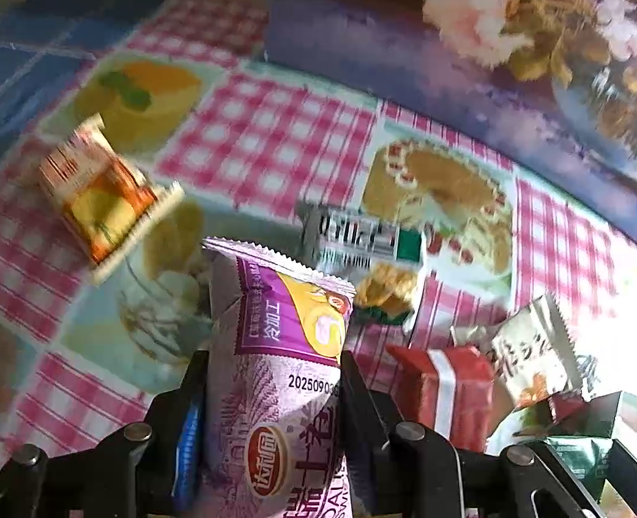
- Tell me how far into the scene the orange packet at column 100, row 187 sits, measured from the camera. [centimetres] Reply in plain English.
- Measured from the camera, the orange packet at column 100, row 187 is 17.3 cm away.
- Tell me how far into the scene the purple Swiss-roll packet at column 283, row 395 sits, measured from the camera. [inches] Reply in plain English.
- The purple Swiss-roll packet at column 283, row 395 is at a depth of 3.6 in.
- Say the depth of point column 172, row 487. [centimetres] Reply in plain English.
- Measured from the camera, point column 172, row 487 is 6.3 cm away.
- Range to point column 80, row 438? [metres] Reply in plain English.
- The range from the camera to point column 80, row 438 is 0.144 m.
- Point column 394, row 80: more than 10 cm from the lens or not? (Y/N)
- Y
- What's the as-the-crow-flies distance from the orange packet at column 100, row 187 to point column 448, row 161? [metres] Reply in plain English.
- The straight-line distance between the orange packet at column 100, row 187 and point column 448, row 161 is 0.239 m.
